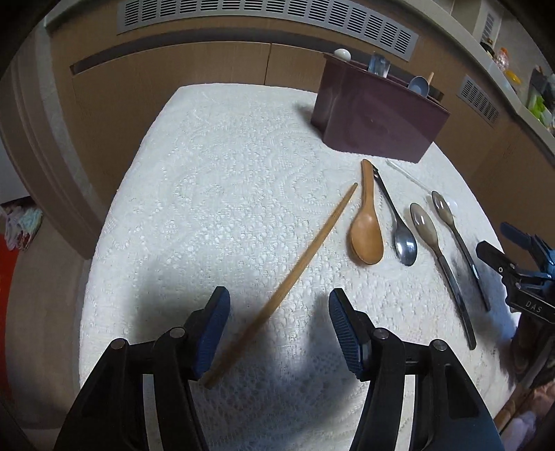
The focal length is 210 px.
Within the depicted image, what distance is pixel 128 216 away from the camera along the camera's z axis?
0.14m

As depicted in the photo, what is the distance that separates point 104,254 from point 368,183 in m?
0.24

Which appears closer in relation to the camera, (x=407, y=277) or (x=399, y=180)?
(x=407, y=277)

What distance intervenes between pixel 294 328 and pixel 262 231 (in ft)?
0.23

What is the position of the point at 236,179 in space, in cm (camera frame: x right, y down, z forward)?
(-3.5, -4.6, 17.5)

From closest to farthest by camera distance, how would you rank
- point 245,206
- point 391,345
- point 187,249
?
point 391,345, point 187,249, point 245,206

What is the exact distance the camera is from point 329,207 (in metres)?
0.17

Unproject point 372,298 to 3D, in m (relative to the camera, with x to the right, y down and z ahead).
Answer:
(0.067, 0.045, 0.135)

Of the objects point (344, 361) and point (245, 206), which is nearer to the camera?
point (344, 361)

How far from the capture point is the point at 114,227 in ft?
0.42

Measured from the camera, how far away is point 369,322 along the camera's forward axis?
0.275 feet

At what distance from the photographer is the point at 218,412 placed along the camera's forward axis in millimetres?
81

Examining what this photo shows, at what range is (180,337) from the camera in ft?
0.23

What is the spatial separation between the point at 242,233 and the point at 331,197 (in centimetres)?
8.6

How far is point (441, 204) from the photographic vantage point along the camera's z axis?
0.677ft

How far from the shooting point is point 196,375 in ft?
0.20

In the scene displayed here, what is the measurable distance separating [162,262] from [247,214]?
7.0 cm

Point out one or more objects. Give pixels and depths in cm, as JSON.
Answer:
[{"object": "wooden chopstick", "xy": [295, 274], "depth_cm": 13.6}, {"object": "table", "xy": [208, 173], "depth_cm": 17.3}, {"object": "wooden spoon", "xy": [367, 229], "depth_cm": 15.9}, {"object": "dark metal spoon", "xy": [399, 229], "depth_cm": 17.1}]
